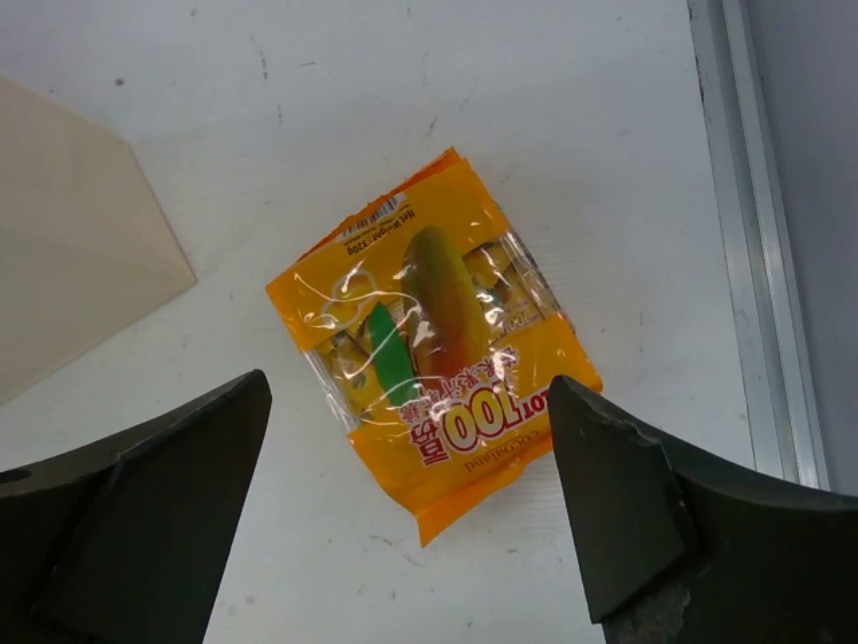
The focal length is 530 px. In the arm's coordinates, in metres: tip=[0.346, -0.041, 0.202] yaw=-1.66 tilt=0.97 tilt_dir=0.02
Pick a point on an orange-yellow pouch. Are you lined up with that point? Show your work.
Orange-yellow pouch: at (421, 311)
Going straight down, the gripper lands at: (456, 378)
Gap right in the picture ≈ -0.019 m
Gap up in the picture ≈ 0.035 m
Picture right, in the arm's axes = (cos(yaw), sin(yaw)) = (cos(-1.66), sin(-1.66)) = (-0.089, -0.996)
Picture up, in the arm's axes = (-sin(yaw), cos(yaw)) = (0.996, -0.089)
Move = gap right × picture right + gap up × picture up = -0.019 × (-0.089, -0.996) + 0.035 × (0.996, -0.089) = (0.037, 0.016) m
Goal = tip + move = (0.346, -0.041) + (0.037, 0.016) = (0.383, -0.025) m
Length of the move = √(0.037² + 0.016²) = 0.040 m
Lined up (within 0.02 m)? 0.040 ≥ 0.02, so no
